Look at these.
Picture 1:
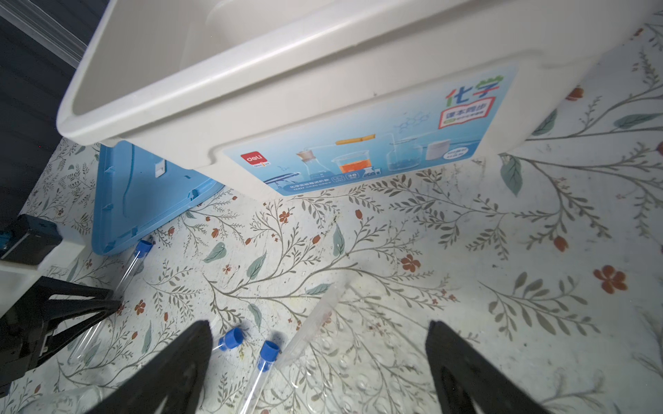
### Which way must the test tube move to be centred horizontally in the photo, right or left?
right

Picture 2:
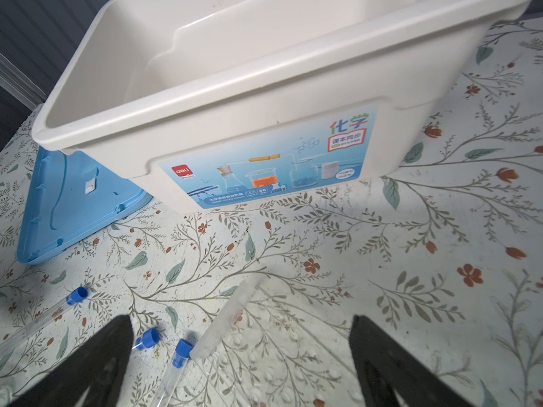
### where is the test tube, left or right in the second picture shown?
left

